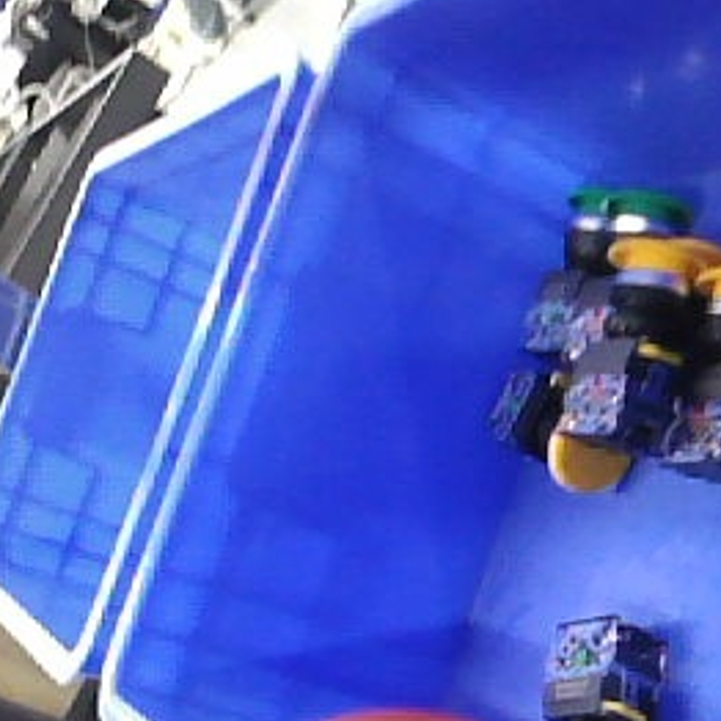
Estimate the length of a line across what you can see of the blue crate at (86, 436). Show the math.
Actual size: about 32.1 cm
Opposite edges: (13, 632), (210, 106)
Size in pixels = sqrt((210 - 13)^2 + (632 - 106)^2) = 562 px
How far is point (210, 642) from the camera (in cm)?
58.5
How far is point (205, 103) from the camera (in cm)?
75.8
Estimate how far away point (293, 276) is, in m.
0.582
